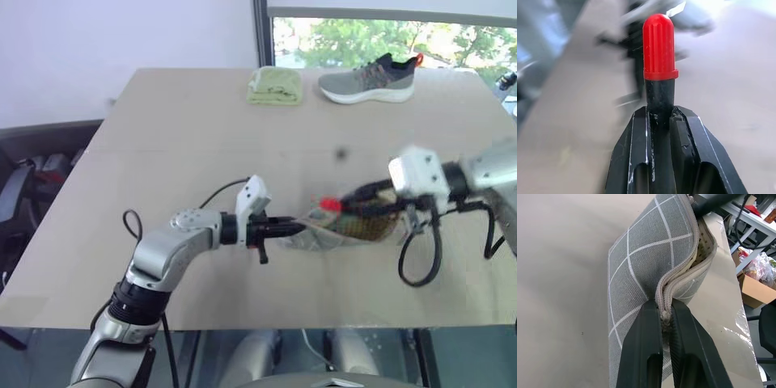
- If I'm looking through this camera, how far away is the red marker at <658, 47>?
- 8.3 cm.
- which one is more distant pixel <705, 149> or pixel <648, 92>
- Pixel <648, 92>.
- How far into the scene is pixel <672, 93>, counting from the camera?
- 9.0 cm.
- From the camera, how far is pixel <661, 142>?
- 8.7 cm.
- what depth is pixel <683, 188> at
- 6.8 cm.
